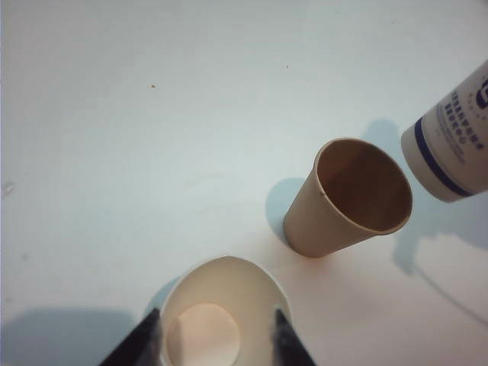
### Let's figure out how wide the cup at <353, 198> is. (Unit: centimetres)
9.2 cm

